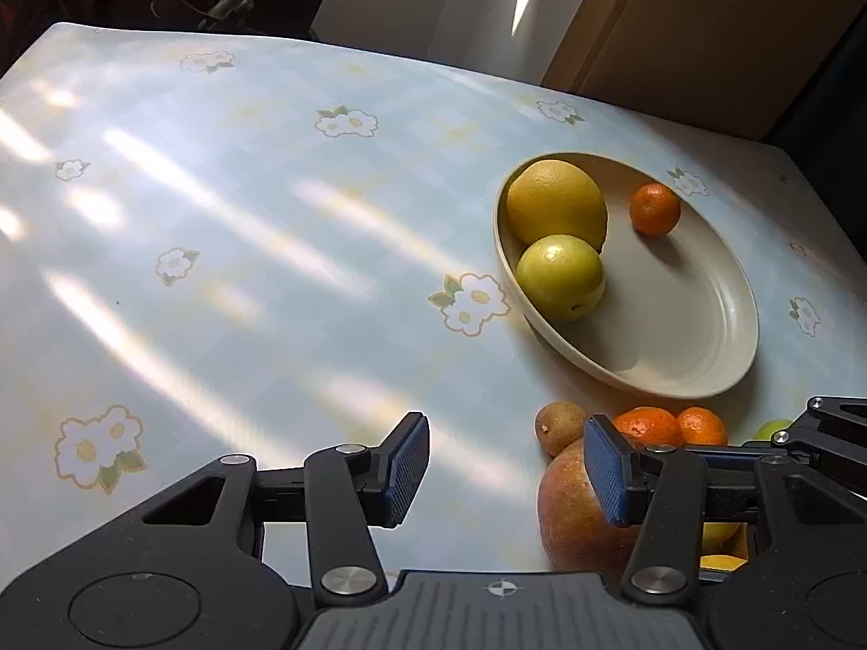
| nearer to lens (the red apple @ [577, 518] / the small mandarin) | the red apple |
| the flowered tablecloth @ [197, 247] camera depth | 24 cm |
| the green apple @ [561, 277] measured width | 4 cm |
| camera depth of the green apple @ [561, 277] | 27 cm |
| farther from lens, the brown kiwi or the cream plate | the cream plate |
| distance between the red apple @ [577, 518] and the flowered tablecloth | 23 cm |
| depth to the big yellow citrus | 29 cm |
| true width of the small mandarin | 4 cm |
